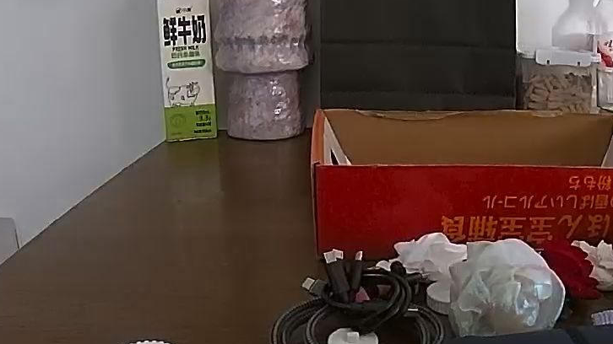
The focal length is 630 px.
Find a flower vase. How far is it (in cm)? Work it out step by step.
Location: (263, 53)
Endpoints: (214, 52), (308, 48)
Apparent span = sqrt((308 - 214)^2 + (52 - 48)^2) = 94 px
Actual span ≈ 12.5 cm
Distance from the camera = focal length * actual span / apparent span = 630 * 12.5 / 94 = 83.8 cm
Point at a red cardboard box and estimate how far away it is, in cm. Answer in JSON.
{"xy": [493, 175], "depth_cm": 42.5}
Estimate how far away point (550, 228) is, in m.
0.439
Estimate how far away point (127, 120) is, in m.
0.972
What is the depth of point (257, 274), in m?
0.443
